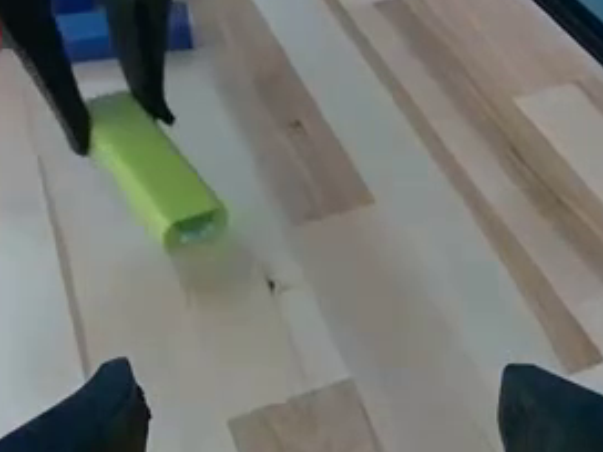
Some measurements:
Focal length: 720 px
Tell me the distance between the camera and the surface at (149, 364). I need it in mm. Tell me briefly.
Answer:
Roughly 257 mm.
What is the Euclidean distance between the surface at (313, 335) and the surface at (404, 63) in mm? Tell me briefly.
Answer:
Looks like 169 mm.
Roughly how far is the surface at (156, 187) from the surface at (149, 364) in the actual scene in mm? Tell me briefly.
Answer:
Close to 65 mm.
